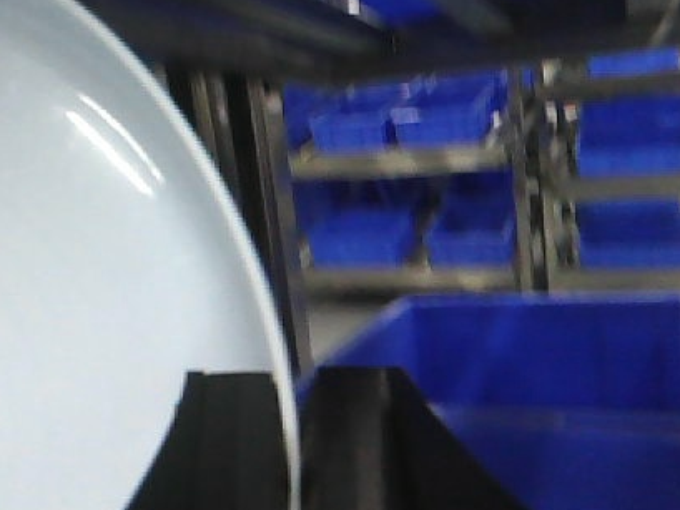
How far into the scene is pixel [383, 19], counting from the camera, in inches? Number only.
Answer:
39.3
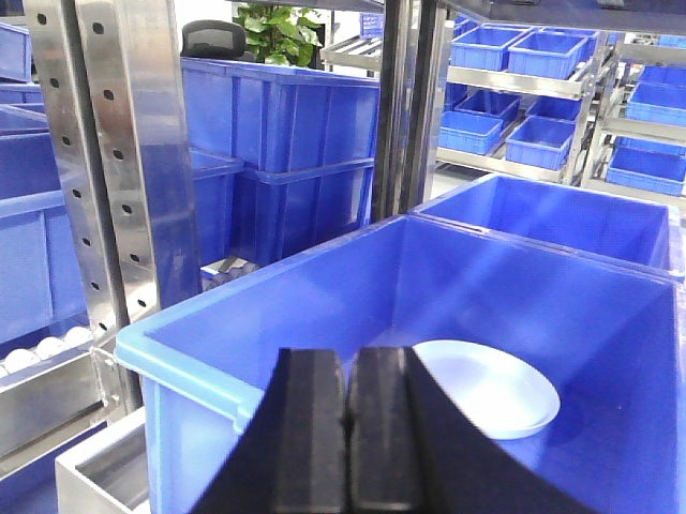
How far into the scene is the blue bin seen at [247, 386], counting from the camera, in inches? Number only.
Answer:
12.5
